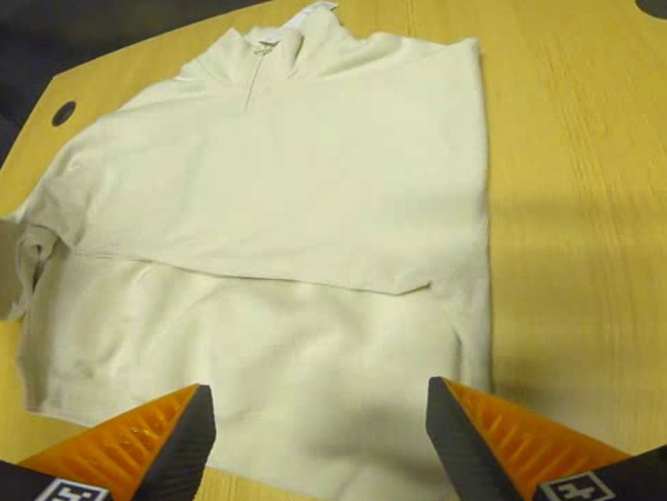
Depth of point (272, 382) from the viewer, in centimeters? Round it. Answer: 29 cm
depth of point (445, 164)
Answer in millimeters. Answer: 318 mm
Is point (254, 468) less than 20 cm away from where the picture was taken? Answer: no
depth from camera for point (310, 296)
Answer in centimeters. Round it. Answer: 30 cm
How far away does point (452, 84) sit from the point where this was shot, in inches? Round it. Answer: 14 in
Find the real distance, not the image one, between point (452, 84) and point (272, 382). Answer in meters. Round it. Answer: 0.30 m
